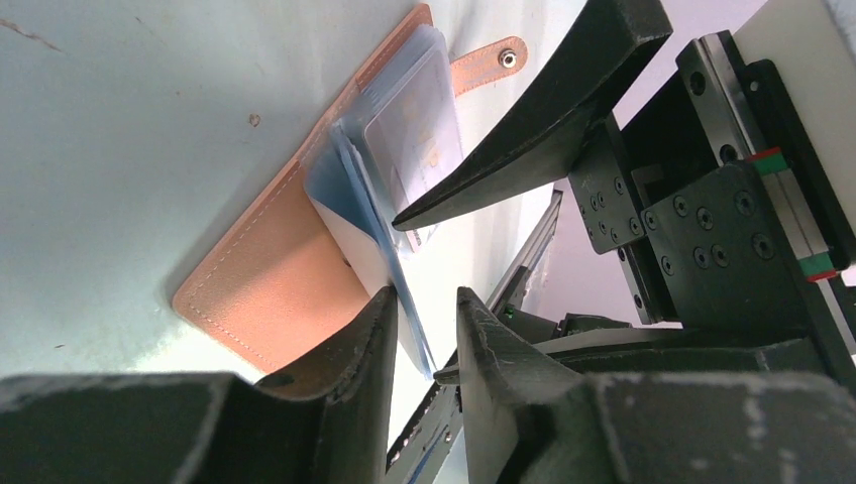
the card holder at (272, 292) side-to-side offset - left: 55 millimetres
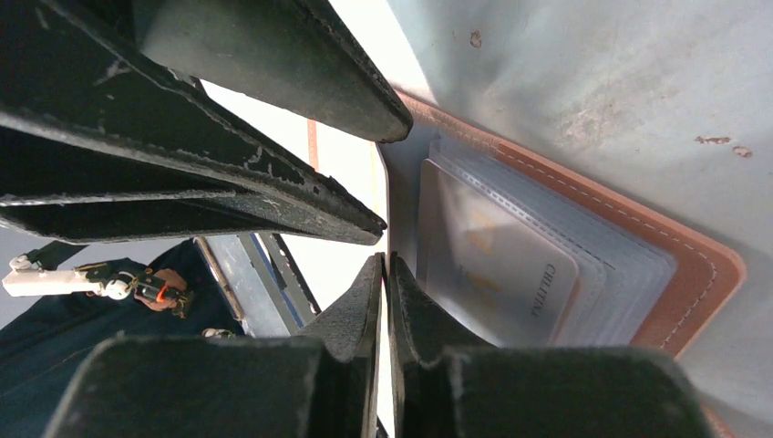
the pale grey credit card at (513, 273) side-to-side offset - right: 34 millimetres
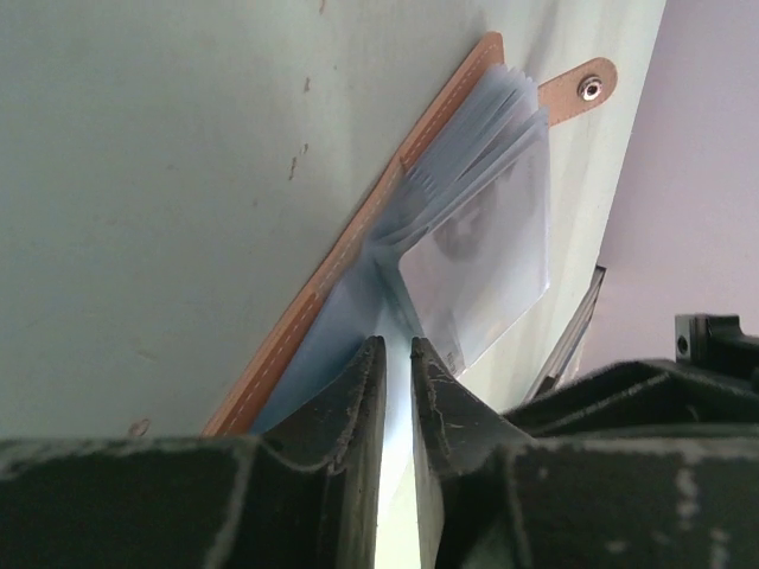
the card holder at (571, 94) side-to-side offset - right: 63 millimetres
